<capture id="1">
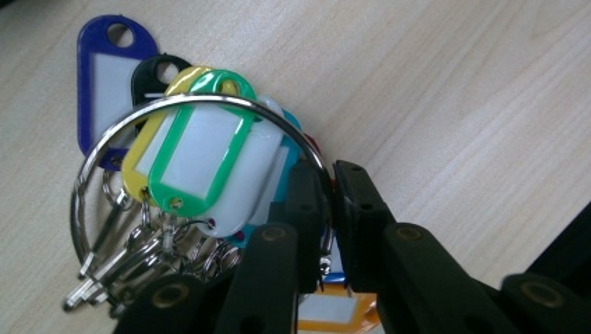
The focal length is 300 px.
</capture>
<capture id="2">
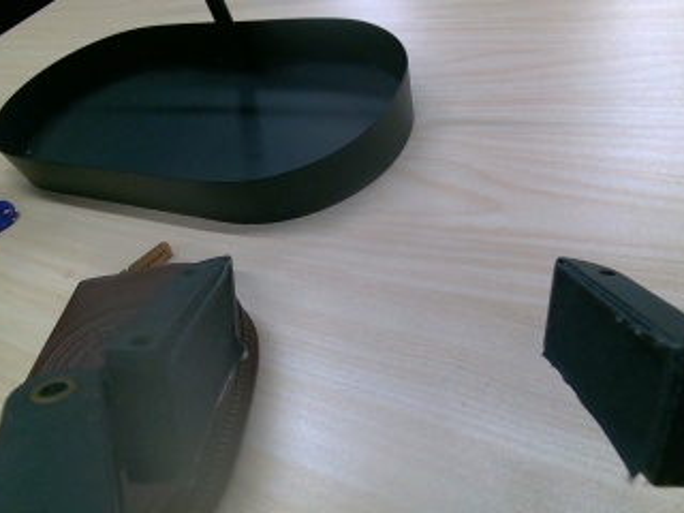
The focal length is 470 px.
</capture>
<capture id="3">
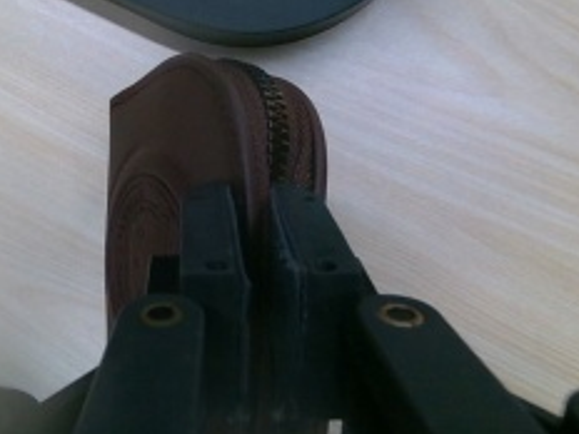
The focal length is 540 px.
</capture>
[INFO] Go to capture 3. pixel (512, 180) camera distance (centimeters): 23.6
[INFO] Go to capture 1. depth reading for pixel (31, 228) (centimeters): 10.2
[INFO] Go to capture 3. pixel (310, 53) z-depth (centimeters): 22.4
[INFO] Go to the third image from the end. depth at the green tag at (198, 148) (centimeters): 9.2
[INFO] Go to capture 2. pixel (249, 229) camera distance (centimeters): 23.8
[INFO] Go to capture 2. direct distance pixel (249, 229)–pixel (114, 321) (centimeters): 8.0
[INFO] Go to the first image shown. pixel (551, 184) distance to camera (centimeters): 12.5
